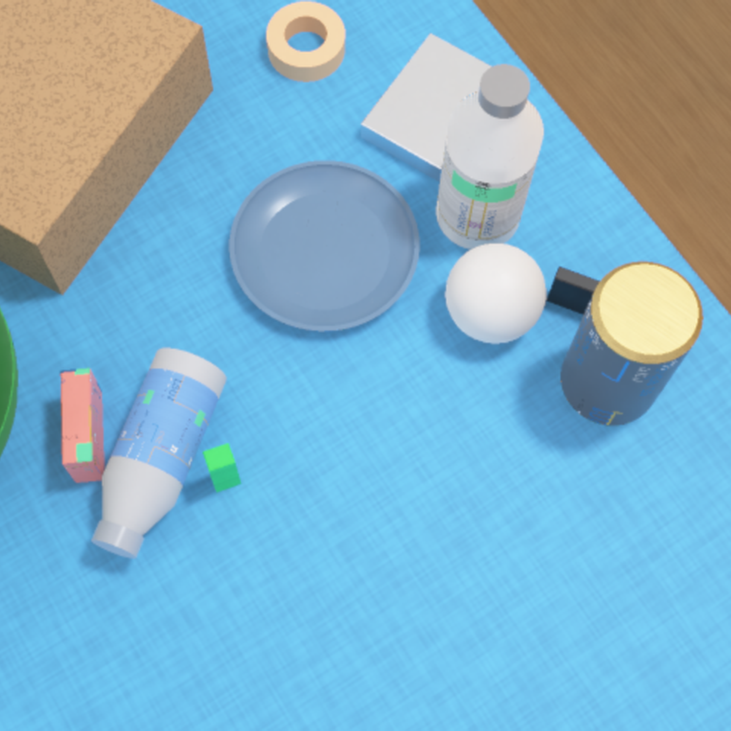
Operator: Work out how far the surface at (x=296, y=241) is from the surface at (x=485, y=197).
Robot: ~145 mm
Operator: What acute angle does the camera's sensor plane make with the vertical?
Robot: ~69°
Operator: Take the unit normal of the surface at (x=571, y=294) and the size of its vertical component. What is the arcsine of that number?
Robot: ~0°
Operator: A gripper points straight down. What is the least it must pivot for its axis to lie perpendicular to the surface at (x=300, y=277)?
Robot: ~0°
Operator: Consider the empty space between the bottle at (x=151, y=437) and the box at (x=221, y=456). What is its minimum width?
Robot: ~9 mm
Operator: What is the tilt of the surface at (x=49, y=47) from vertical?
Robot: ~90°
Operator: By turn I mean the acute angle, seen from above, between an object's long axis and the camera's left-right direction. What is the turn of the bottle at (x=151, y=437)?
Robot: ~71°
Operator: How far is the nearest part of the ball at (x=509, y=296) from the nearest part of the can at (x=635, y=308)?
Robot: ~27 mm
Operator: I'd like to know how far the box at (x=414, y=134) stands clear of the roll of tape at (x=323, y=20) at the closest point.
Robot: ~47 mm
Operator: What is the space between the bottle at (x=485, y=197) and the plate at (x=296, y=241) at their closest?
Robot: ~18 mm
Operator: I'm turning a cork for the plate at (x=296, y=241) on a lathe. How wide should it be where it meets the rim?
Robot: ~126 mm
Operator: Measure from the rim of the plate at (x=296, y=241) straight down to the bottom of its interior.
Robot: ~11 mm
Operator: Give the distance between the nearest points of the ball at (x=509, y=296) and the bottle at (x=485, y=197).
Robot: ~16 mm
